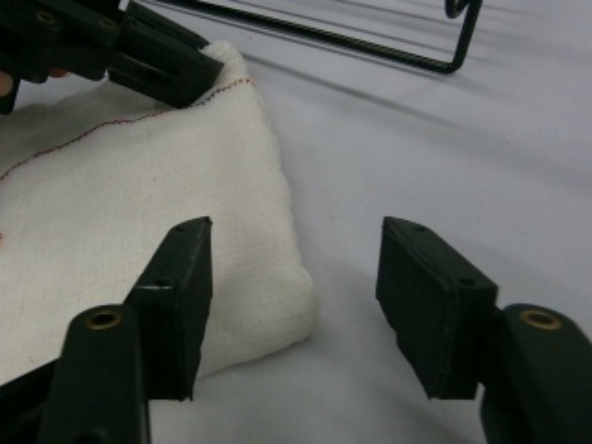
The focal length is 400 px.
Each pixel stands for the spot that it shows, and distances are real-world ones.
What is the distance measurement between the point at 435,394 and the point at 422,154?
96 millimetres

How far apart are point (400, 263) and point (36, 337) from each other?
87mm

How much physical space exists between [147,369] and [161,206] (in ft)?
0.235

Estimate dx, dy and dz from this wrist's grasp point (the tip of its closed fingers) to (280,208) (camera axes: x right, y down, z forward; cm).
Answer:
(-0.4, -1.1, 0.7)

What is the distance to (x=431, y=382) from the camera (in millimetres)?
75

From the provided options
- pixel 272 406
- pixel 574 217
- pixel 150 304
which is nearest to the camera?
pixel 150 304

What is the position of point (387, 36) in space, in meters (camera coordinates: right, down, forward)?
(0.042, -0.086, 0.189)

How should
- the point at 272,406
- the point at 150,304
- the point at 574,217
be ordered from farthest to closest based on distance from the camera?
the point at 574,217
the point at 272,406
the point at 150,304

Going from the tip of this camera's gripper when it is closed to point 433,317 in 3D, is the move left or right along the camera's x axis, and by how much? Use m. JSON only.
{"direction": "right", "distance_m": 0.025}

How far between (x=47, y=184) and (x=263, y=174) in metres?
0.082

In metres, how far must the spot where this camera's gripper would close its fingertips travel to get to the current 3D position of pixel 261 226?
0.012

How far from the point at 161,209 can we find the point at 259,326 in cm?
5.0

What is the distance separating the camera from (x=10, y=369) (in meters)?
0.088

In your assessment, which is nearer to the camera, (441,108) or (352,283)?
(352,283)

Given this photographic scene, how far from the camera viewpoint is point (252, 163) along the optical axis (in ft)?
0.429

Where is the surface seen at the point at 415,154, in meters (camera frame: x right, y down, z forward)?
(0.043, -0.025, 0.150)

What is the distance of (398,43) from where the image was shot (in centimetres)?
18.5

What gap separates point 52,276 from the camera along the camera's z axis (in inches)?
4.65

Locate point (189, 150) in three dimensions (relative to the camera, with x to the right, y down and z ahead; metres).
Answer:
(-0.038, -0.025, 0.140)

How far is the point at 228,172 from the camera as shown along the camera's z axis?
13.1cm

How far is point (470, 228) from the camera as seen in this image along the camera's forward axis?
133 mm

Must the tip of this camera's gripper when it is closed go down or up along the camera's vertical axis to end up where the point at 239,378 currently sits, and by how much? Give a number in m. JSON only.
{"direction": "down", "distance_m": 0.038}

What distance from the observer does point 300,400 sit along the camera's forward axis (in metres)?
0.110

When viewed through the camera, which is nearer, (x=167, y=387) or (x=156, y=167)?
(x=167, y=387)

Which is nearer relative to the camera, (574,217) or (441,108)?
(574,217)

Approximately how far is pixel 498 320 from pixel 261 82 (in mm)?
146

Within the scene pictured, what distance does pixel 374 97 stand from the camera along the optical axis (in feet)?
0.552
